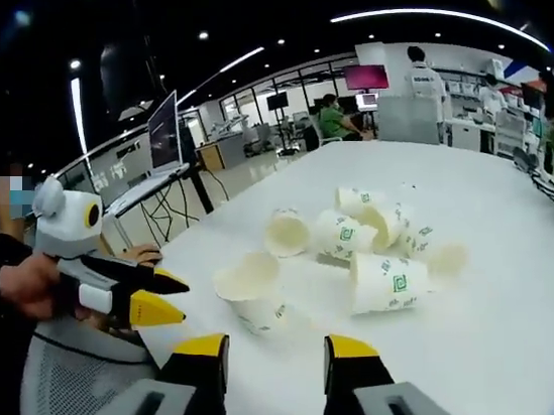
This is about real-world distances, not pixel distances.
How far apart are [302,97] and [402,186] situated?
199.12 inches

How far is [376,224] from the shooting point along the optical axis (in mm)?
270

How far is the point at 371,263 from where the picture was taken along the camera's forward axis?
0.19 m

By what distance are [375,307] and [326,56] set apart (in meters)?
5.37

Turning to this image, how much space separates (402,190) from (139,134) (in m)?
6.55

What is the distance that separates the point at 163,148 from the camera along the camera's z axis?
0.64m

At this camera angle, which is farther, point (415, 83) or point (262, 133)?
point (262, 133)

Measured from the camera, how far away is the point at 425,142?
3.757ft

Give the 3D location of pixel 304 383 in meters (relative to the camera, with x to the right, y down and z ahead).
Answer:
(0.027, 0.169, 0.152)

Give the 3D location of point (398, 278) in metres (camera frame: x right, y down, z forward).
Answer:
(0.122, 0.068, 0.178)

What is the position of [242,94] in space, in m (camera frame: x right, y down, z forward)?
(-0.935, -3.208, 5.284)

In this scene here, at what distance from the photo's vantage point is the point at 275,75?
4723 millimetres

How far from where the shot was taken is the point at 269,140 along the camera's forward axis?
5214 mm

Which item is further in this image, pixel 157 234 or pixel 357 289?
pixel 157 234

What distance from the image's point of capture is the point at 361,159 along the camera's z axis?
746 mm

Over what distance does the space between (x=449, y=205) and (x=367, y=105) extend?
8.311 ft

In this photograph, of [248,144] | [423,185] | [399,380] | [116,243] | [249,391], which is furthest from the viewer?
[248,144]

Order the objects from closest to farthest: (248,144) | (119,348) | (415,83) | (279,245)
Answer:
(119,348) → (279,245) → (415,83) → (248,144)

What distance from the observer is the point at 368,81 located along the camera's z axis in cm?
220.8

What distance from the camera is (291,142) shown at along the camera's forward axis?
15.571 feet

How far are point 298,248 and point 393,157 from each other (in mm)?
603

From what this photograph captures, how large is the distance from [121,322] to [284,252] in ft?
0.87

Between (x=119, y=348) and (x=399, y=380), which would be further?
(x=119, y=348)
